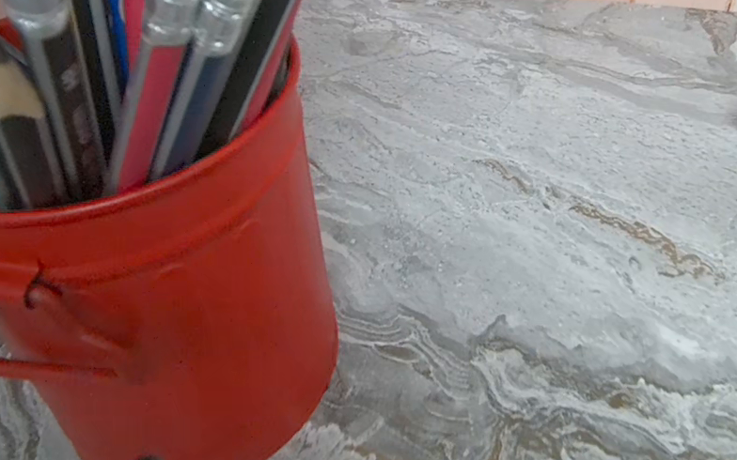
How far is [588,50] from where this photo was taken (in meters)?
0.370

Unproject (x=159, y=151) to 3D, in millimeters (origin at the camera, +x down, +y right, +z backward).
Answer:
(-16, -41, -137)

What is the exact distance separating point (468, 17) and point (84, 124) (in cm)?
32.9

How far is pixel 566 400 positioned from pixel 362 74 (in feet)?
0.713

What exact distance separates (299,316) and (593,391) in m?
0.106

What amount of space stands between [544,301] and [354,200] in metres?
0.099

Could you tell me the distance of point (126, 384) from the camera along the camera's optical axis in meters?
0.182

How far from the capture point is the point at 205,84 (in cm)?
12.1

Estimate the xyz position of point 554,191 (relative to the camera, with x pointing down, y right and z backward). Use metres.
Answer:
(-0.017, 0.089, -0.293)

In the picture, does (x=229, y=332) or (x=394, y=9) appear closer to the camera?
(x=229, y=332)

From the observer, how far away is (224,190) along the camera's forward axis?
0.155 m

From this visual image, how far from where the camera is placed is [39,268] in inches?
5.94

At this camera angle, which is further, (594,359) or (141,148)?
(594,359)

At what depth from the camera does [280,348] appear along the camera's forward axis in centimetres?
20.3

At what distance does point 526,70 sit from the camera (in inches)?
14.21

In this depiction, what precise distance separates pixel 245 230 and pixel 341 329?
0.097 metres

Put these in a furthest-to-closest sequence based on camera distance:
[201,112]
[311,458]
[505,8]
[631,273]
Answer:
1. [505,8]
2. [631,273]
3. [311,458]
4. [201,112]

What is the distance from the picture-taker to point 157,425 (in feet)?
0.652

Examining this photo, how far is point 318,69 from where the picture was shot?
0.380 meters

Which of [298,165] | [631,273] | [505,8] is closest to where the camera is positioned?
[298,165]

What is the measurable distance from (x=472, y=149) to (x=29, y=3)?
0.247 metres

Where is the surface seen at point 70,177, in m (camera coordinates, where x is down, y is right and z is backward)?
(-0.011, -0.057, -0.138)

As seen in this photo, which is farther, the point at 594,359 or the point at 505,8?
the point at 505,8
